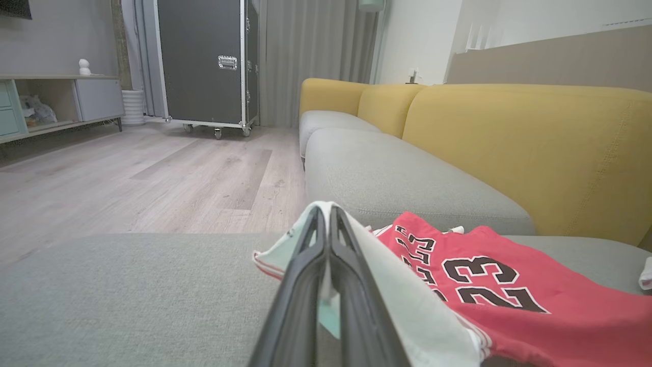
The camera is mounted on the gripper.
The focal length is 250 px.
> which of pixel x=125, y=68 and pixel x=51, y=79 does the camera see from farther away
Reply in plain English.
Pixel x=125, y=68 is more distant.
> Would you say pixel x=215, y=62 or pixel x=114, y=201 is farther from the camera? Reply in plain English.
Pixel x=215, y=62 is further away.
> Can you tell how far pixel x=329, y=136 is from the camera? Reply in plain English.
Around 1.26 m.
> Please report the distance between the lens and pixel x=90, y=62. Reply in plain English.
About 2.23 m.
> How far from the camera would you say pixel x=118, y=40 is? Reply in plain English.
It's about 2.34 m away.
